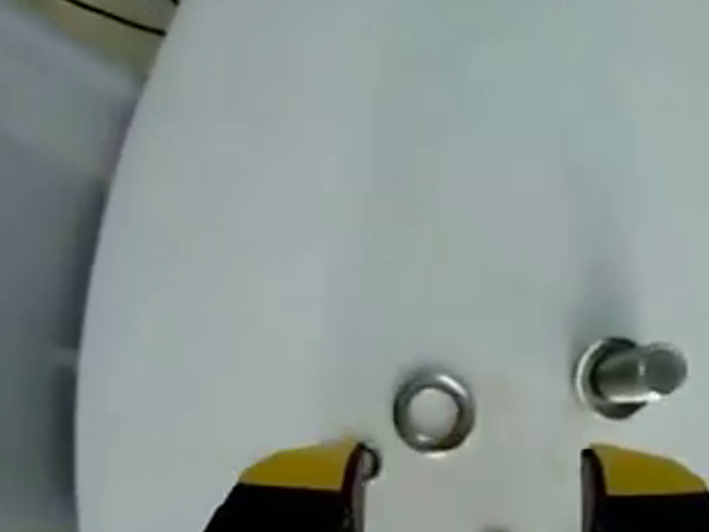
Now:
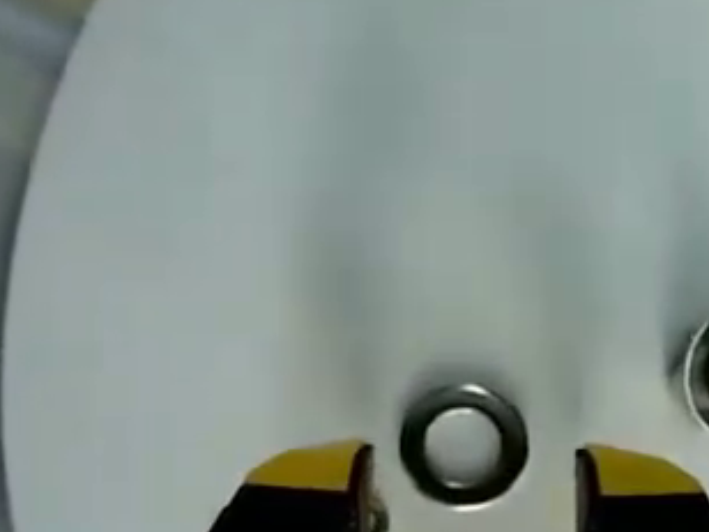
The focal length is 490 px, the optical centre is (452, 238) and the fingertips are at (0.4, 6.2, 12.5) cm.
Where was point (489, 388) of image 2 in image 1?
[453, 377]
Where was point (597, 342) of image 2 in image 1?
[523, 351]
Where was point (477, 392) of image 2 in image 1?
[445, 380]
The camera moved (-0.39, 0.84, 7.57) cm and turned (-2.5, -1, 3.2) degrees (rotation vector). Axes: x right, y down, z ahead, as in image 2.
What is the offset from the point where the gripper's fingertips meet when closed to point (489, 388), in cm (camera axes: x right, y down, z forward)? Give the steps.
In image 1: (453, 377)
Lens distortion: small
With the camera's turn undone = (453, 377) rotated by (2.5, 1, -3.2) degrees = (469, 354)
Shift in y = 354 - 388 = -34 px
Pixels from centre = 354 - 238 = 116 px
Depth = (focal length * move down - pixels from centre * move ahead) / shift = (490 * 0.84 - 116 * 7.57) / (-34) = (411.6 - 878.12) / (-34) = -466.52 / (-34) = 13.7 cm
Right of the camera = (x - centre x) * depth / focal length = (489 - 452) * 13.7 / 490 = 1.0 cm
Down from the camera = (y - centre y) * depth / focal length = (388 - 238) * 13.7 / 490 = 4.2 cm
Offset = (right, down, depth) - fingertips = (1.0, 4.2, 13.7) - (0.4, 6.2, 12.5) = (0.6, -2.0, 1.2) cm
Between the fingers? no
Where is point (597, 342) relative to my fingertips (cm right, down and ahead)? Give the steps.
In image 1: (523, 351)
Lens distortion: small
With the camera's turn undone = (523, 351) rotated by (2.5, 1, -3.2) degrees = (537, 325)
Shift in x = 537 - 597 = -60 px
Pixels from centre = 537 - 452 = 85 px
Depth = (focal length * move right - pixels from centre * move ahead) / shift = (490 * (-0.39) - 85 * 7.57) / (-60) = (-191.1 - 643.45) / (-60) = -834.55 / (-60) = 13.9 cm
Right of the camera ~ 4.3 cm
Down from the camera ~ 3.1 cm
Offset = (right, down, depth) - fingertips = (4.3, 3.1, 13.9) - (0.4, 6.2, 12.5) = (3.9, -3.1, 1.4) cm
Between the fingers? no
